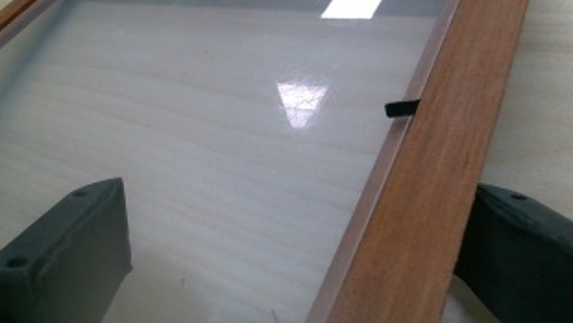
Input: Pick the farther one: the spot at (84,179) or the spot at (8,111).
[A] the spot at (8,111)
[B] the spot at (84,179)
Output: A
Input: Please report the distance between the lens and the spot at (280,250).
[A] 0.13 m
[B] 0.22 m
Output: A
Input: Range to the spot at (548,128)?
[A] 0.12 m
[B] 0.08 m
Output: A
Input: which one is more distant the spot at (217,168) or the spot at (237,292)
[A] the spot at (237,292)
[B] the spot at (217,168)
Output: B
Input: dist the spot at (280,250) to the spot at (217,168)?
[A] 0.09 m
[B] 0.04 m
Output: B
